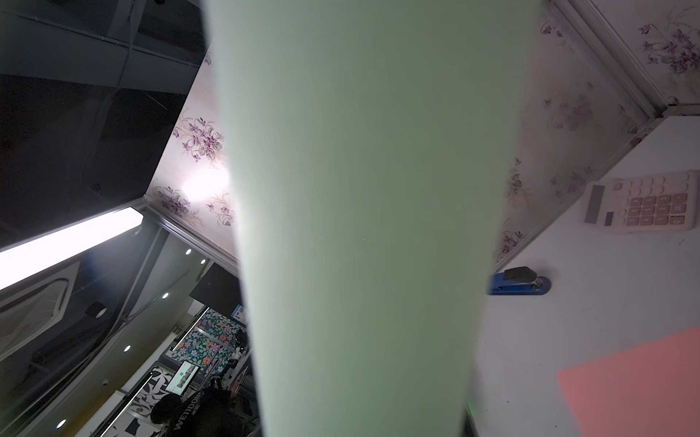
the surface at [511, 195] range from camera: 0.699m.
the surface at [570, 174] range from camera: 0.668m.
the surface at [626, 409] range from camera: 0.349m.
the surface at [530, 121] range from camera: 0.635m.
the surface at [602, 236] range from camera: 0.506m.
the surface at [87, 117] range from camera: 2.195m.
